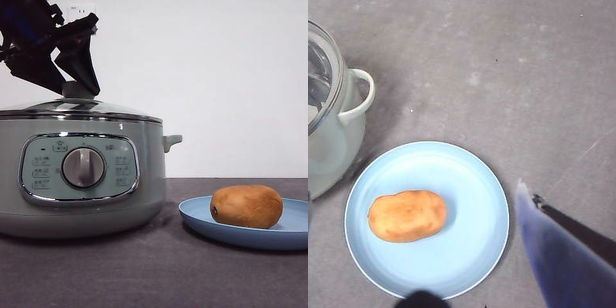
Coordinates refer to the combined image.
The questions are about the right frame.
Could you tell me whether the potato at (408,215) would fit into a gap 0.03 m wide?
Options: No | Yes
No
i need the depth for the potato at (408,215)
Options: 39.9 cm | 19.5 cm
39.9 cm
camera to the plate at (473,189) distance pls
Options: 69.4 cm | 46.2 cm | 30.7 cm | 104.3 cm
46.2 cm
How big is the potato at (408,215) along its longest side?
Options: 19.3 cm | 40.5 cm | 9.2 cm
9.2 cm
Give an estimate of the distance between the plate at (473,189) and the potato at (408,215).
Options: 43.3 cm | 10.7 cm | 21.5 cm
10.7 cm
